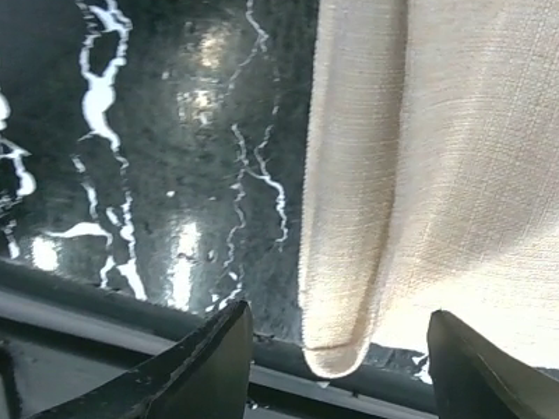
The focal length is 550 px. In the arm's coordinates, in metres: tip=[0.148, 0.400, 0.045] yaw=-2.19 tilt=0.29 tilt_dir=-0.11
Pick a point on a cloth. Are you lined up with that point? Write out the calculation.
Cloth: at (545, 143)
Spot straight below the gripper: (346, 271)
Error right in the picture ≈ 0.052 m
Error up in the picture ≈ 0.042 m
Picture right, in the arm's axes = (cos(yaw), sin(yaw)) = (cos(-2.19), sin(-2.19)) = (-0.580, -0.814)
Picture up, in the arm's axes = (-sin(yaw), cos(yaw)) = (0.814, -0.580)
Move = error right · picture right + error up · picture up = 0.052 · (-0.580, -0.814) + 0.042 · (0.814, -0.580) = (0.004, -0.067) m
New position = tip + move = (0.148, 0.400) + (0.004, -0.067) = (0.152, 0.333) m
Distance to move = √(0.004² + (-0.067)²) = 0.067 m
Lined up (within 0.02 m)? 0.067 ≥ 0.02, so no
